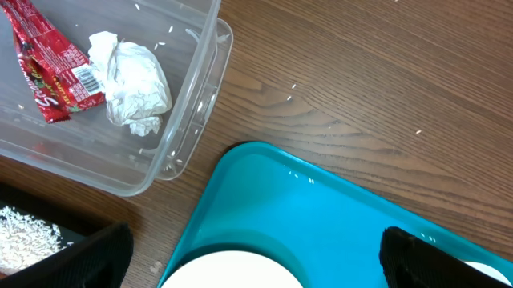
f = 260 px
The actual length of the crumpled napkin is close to 10.3 centimeters.
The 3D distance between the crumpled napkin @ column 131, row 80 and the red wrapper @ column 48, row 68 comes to 8.4 centimeters.
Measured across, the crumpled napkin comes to 5.8 centimeters.
